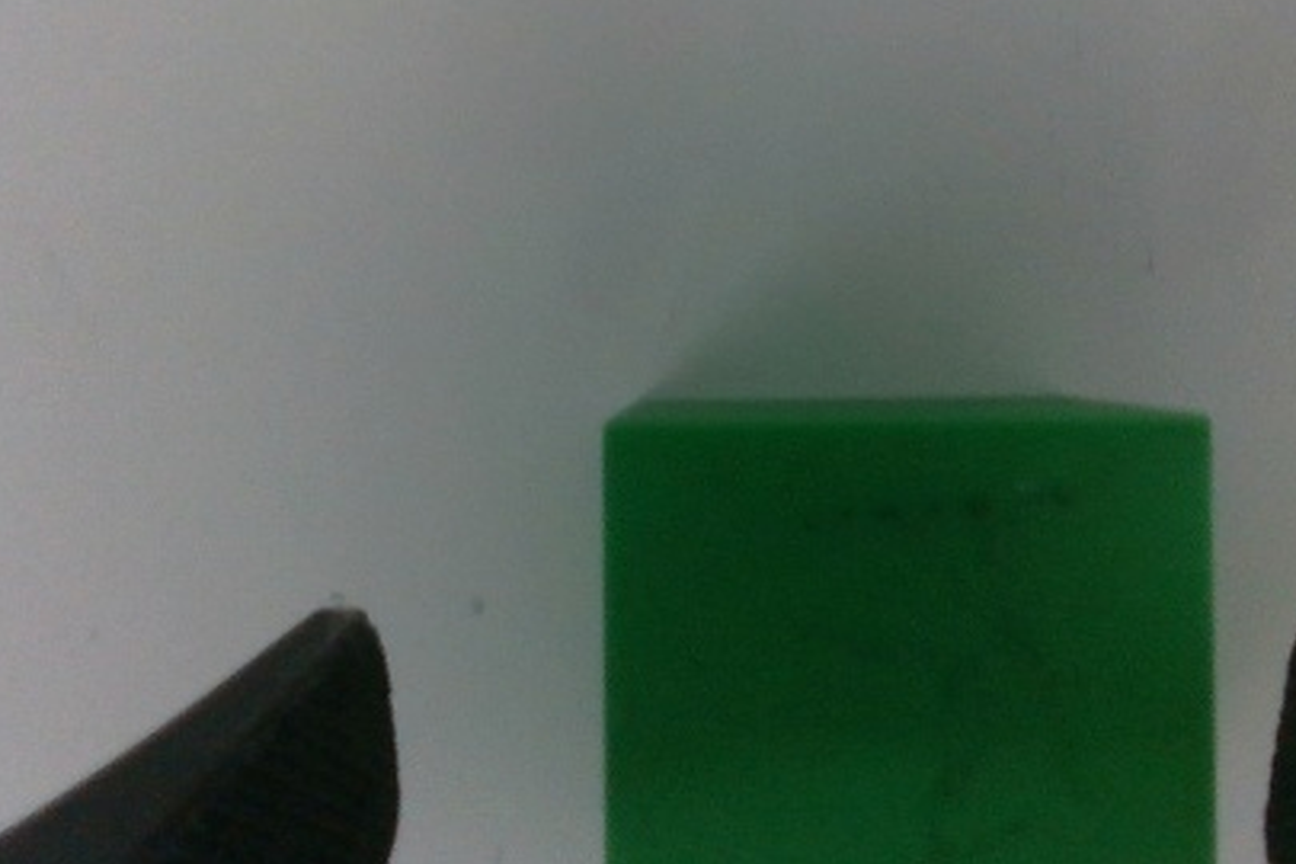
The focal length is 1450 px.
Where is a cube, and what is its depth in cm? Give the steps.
Pixel: (907, 651)
Edge pixels: (606, 659), (1214, 659)
Size in pixels = 1214 - 606 = 608 px
Actual size ≈ 5.0 cm
Depth = focal length × actual size / size in pixels = 1450 × 5.0 / 608 = 11.9 cm
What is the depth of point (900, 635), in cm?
11.8
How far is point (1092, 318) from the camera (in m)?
0.171
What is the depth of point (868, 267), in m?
0.169
